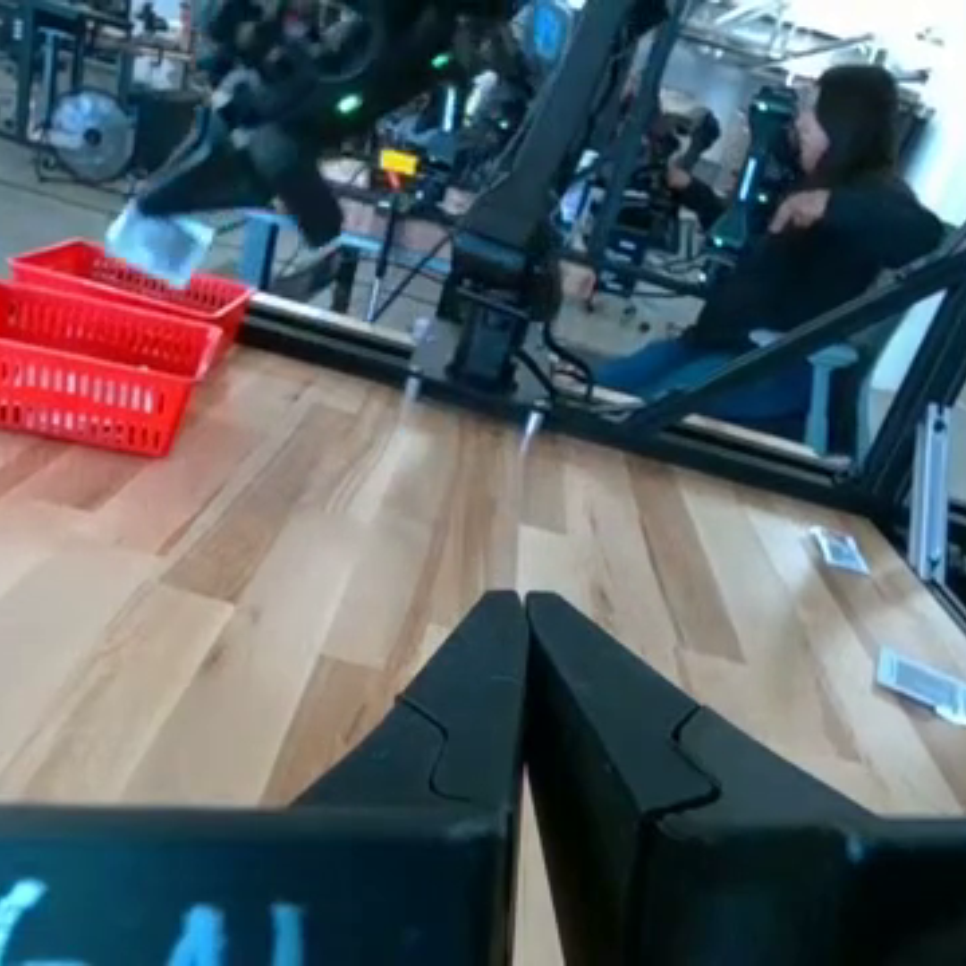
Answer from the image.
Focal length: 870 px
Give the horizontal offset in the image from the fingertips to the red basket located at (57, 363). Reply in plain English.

23.3cm to the left, more or less.

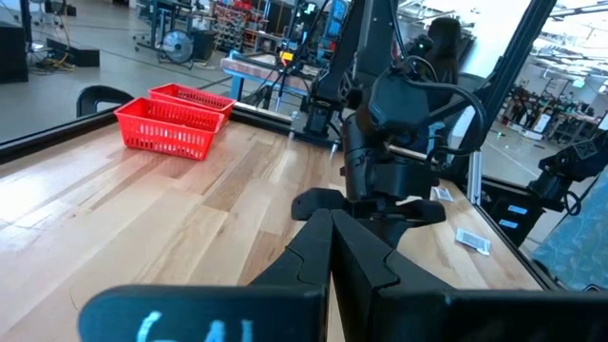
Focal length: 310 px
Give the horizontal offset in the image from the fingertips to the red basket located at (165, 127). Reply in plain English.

23.2cm to the left, more or less.

